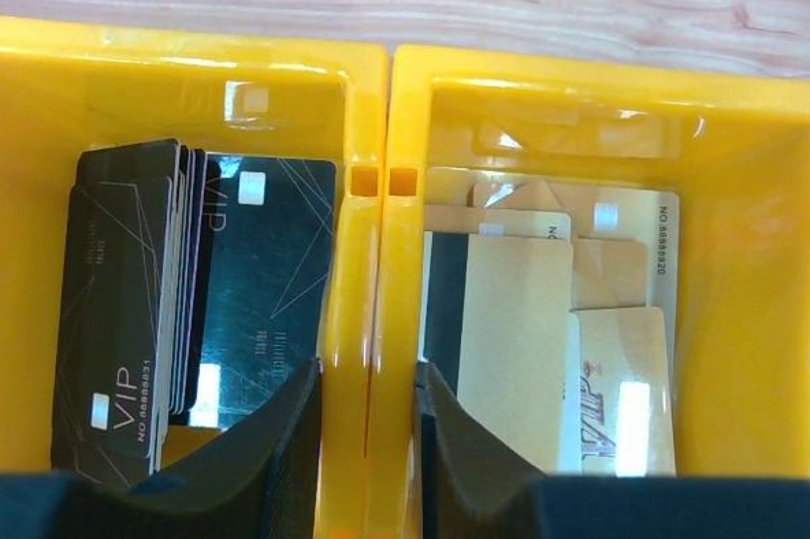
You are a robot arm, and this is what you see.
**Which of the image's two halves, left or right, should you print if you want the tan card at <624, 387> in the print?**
right

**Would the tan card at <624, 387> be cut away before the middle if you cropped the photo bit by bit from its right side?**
yes

